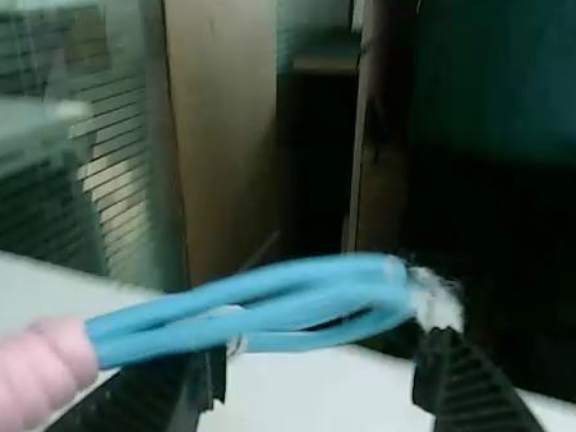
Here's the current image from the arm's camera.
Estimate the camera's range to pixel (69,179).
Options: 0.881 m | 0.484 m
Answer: 0.881 m
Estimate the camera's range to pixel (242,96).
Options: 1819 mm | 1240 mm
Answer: 1240 mm
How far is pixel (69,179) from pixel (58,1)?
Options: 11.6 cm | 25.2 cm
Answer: 25.2 cm
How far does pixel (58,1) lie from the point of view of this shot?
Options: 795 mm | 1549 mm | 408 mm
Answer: 795 mm
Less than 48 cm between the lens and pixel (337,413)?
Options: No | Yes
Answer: Yes
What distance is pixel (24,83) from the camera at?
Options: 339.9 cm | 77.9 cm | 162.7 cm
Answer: 77.9 cm
